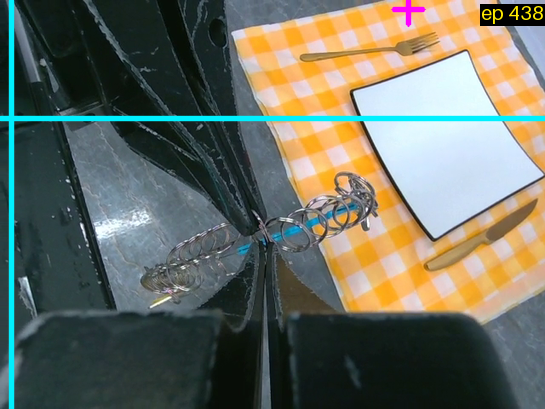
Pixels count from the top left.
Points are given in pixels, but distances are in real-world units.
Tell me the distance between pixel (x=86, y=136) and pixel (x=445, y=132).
45 cm
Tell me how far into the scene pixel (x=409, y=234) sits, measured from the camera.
41 cm
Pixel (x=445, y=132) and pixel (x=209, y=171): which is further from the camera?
pixel (x=445, y=132)
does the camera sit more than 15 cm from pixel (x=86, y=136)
yes
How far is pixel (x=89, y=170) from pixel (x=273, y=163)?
21 cm
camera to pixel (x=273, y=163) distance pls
41 cm
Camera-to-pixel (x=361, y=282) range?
38 cm
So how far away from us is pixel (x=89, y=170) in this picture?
36 cm
